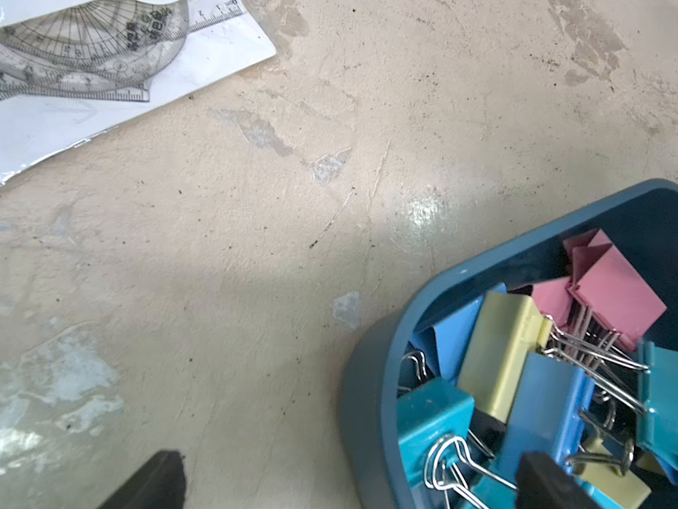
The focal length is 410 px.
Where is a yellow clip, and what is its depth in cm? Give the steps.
Location: (512, 328)
Edge pixels: (483, 411), (524, 295)
Span in pixels = sqrt((524 - 483)^2 + (411 - 295)^2) = 123 px
Real span: about 4.9 cm
Depth = focal length * real span / span in pixels = 410 * 4.9 / 123 = 16.3 cm
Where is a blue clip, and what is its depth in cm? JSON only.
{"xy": [556, 389], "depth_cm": 16.3}
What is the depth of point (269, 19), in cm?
21.0
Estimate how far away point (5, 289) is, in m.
0.137
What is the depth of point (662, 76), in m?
0.376
